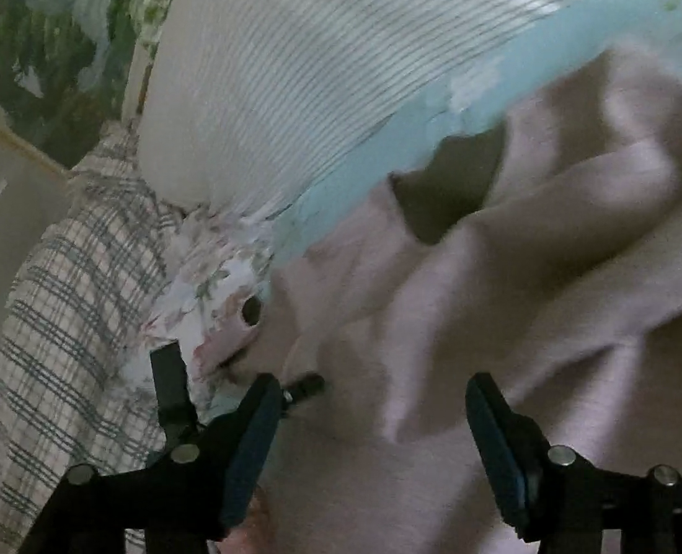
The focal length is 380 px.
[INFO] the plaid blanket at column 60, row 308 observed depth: 577 millimetres
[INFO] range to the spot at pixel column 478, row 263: 255 millimetres
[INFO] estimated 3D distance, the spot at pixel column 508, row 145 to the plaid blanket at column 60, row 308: 749 millimetres
